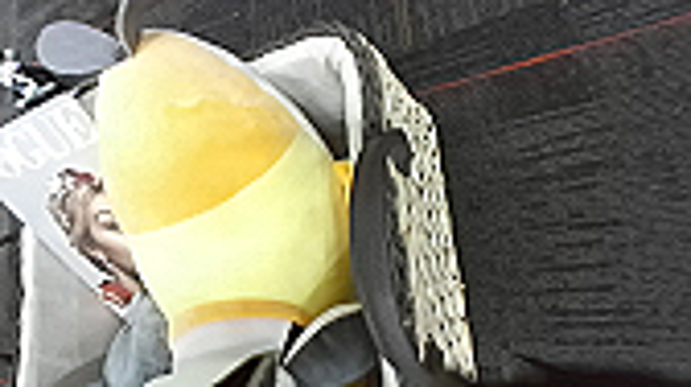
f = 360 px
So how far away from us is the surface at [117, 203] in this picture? 8.1in or so.
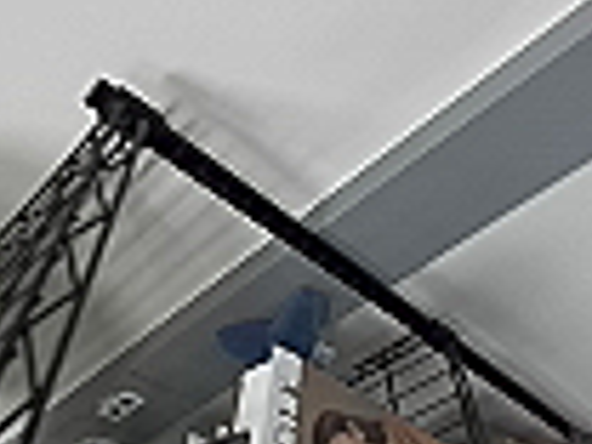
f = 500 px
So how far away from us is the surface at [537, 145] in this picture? 17.9in or so.
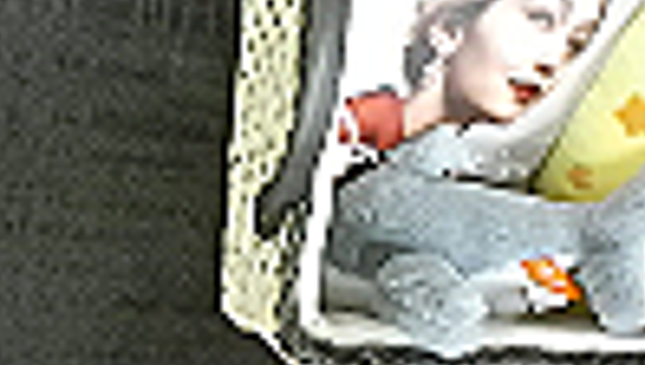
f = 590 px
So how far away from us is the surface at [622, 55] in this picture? 13.0in or so.
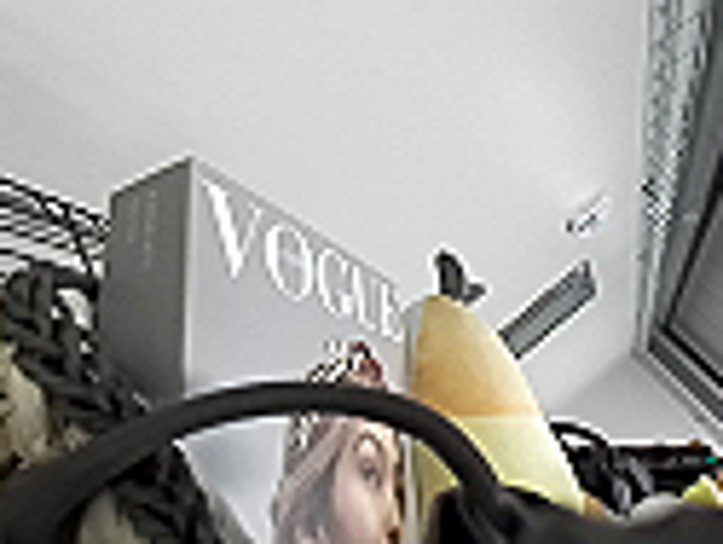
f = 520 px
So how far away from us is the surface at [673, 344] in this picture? 139.7in or so.
